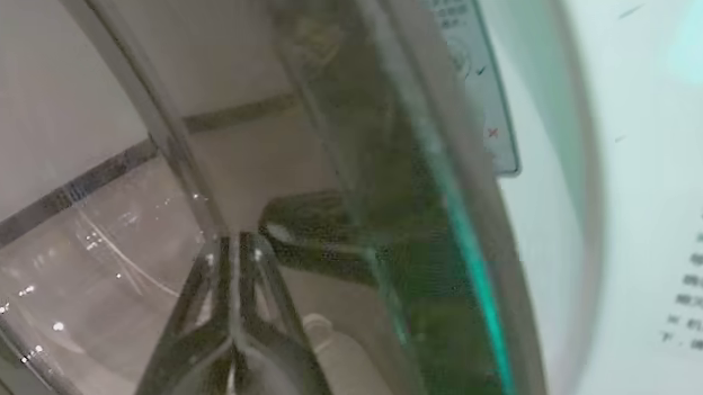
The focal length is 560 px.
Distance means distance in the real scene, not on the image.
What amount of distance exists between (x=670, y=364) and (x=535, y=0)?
105mm

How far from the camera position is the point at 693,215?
145 mm

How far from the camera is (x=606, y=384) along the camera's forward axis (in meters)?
0.185

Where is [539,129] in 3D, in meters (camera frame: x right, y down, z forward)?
(0.050, -0.019, 0.163)

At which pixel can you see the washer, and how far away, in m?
(692,37), 0.125 m

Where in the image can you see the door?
(366, 129)

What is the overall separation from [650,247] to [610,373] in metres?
0.050

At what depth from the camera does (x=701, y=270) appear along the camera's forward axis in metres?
0.152

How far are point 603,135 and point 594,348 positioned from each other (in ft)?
0.244

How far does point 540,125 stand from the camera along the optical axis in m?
0.163

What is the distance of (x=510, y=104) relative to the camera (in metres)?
0.164

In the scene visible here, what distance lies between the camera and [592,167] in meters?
0.155

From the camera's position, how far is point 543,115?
16.0cm

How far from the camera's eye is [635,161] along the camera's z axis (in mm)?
143

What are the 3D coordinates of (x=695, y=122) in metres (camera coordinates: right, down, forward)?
(0.073, -0.017, 0.134)
